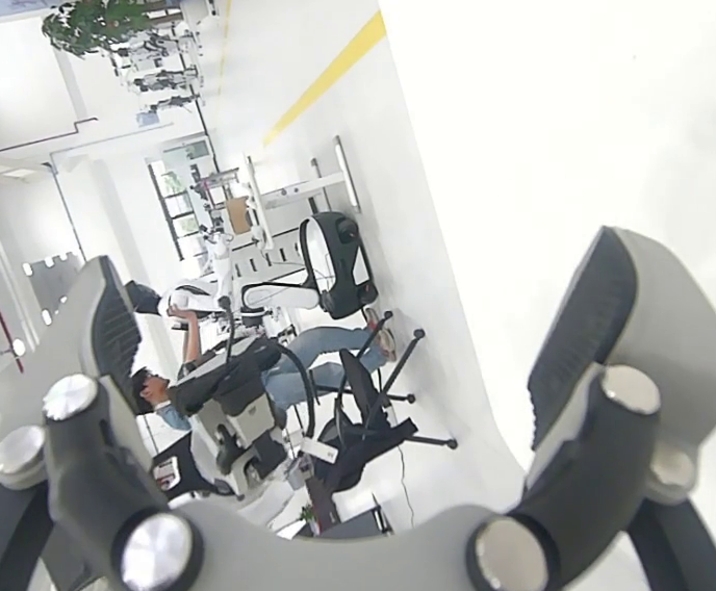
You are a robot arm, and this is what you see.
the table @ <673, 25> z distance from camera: 0.2m
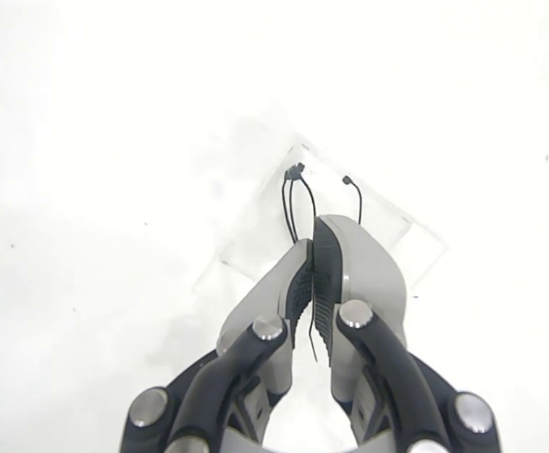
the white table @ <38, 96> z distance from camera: 0.2m
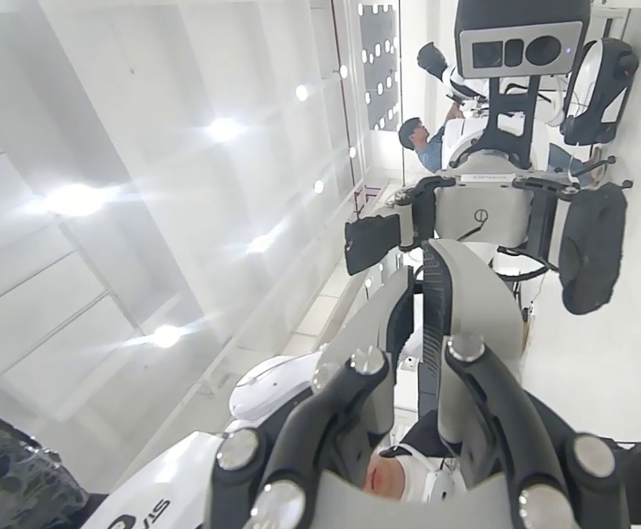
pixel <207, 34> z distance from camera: 4.3m
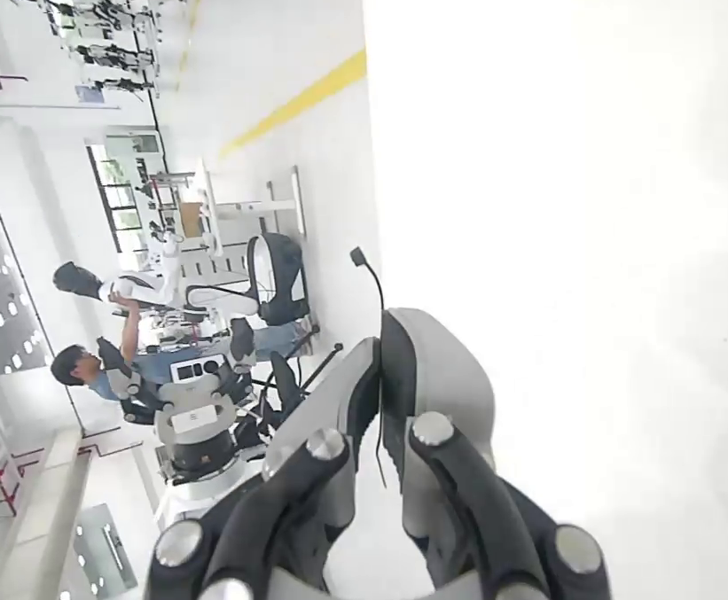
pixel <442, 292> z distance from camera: 0.4m
